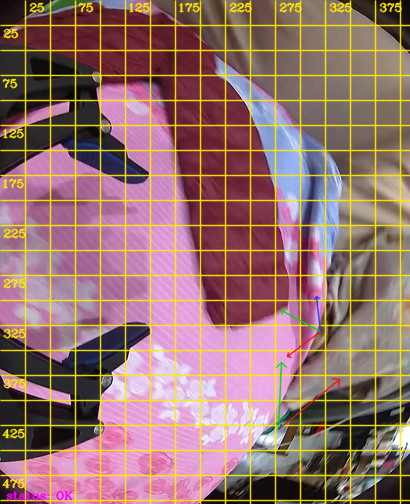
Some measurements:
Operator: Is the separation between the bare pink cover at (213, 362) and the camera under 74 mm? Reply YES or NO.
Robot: NO
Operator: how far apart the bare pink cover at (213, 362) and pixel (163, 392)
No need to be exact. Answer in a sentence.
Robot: Taking depth into account, the bare pink cover at (213, 362) and pixel (163, 392) are 61 mm apart.
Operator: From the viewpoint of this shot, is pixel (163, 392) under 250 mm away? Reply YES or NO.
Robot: YES
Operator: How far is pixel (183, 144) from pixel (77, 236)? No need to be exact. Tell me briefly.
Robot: distance from pixel (183, 144) to pixel (77, 236) is roughly 159 mm
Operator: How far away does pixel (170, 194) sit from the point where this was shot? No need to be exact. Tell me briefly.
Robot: Pixel (170, 194) sits 193 mm from the camera.
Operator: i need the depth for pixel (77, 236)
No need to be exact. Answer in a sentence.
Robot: The estimated depth of pixel (77, 236) from the camera is 131 mm.
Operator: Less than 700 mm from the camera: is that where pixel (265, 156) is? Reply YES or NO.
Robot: YES
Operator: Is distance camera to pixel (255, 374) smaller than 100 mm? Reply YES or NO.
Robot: NO
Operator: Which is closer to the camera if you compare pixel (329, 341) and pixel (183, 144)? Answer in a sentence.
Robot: Between pixel (329, 341) and pixel (183, 144), the one that comes first in depth is pixel (183, 144).
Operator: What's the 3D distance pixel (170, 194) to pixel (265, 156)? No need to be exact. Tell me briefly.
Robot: From pixel (170, 194) to pixel (265, 156) it is 186 mm.
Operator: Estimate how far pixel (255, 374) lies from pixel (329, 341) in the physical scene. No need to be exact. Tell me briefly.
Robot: Pixel (329, 341) and pixel (255, 374) are 146 mm apart.
